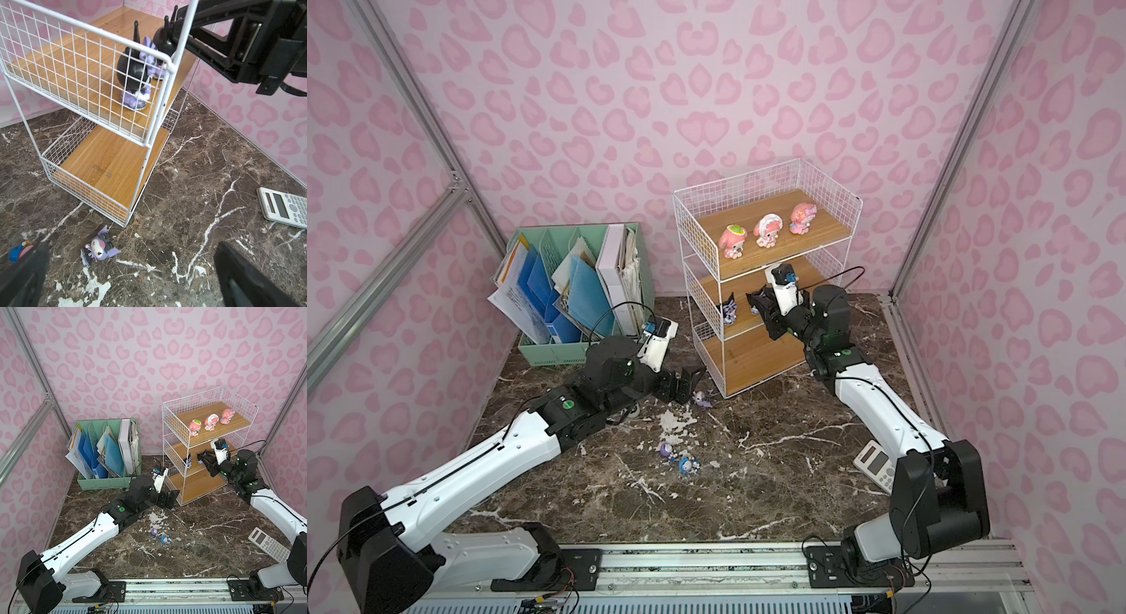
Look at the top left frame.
With respect to the gripper tips, the lateral displacement of the purple toy near <100, 248> is 2.1 inches left.
The approach depth from the fingertips to the purple toy near <100, 248> is about 5.2 inches.
